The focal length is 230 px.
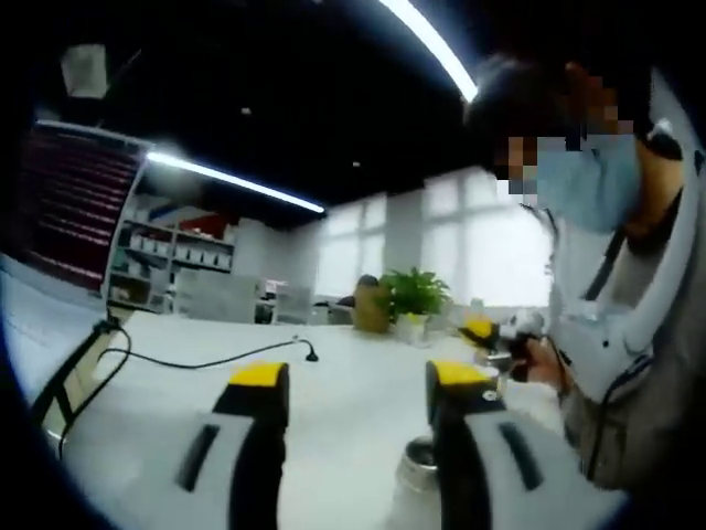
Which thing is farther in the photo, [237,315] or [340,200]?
[340,200]

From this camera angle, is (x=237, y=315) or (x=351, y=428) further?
(x=237, y=315)

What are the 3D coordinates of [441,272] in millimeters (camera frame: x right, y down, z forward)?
(1077, 128, 2815)

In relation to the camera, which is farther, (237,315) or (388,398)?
(237,315)

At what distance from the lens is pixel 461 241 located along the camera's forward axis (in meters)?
2.659

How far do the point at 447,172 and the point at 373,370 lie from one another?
305.6 centimetres

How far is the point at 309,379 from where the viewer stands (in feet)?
1.459

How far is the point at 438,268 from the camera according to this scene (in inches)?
112.45

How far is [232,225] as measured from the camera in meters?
4.722

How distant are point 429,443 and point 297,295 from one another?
9.476 feet

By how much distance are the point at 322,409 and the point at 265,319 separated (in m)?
3.143

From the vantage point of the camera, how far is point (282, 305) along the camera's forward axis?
9.014 feet

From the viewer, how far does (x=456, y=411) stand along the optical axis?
0.062 m

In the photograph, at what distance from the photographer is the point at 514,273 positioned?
2.115 m

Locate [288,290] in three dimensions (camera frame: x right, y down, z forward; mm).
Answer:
(-881, 365, 2813)

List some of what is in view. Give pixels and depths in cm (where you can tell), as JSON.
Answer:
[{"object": "masked person", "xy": [619, 299]}, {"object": "potted plant", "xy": [415, 295], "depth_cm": 108.9}, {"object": "white table", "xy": [342, 409], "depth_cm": 32.2}, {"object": "black cable", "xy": [191, 367]}]

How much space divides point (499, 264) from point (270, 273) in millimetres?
4720

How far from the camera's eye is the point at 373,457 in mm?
193
